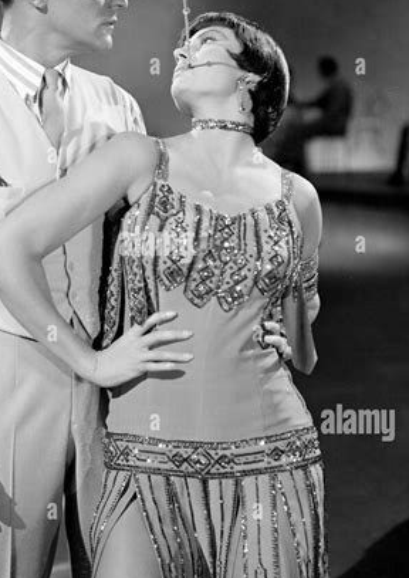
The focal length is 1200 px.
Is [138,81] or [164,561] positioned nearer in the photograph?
[164,561]

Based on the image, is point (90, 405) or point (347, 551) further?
point (347, 551)

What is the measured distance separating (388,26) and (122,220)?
1.17 metres

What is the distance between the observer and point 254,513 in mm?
2419

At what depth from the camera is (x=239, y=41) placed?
2.49 m

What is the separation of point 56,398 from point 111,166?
57 centimetres

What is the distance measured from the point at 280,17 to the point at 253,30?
0.72 m

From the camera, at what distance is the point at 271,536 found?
2.41 meters

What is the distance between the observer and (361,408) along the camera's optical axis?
10.7 ft

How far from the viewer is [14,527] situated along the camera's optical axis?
2698 mm

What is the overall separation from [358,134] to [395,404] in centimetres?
73

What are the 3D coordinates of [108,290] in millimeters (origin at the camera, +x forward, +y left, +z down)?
(2576, 206, 3)

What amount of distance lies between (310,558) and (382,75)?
4.57ft

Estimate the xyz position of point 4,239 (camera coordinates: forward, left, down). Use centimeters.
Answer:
(243, 41, -10)

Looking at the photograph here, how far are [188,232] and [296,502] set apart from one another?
60 centimetres

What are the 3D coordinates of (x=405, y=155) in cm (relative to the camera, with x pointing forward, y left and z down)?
(329, -55, -36)

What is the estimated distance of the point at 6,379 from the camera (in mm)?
2651

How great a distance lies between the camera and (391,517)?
10.8 ft

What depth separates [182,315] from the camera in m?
2.43

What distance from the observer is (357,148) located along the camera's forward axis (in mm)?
3252
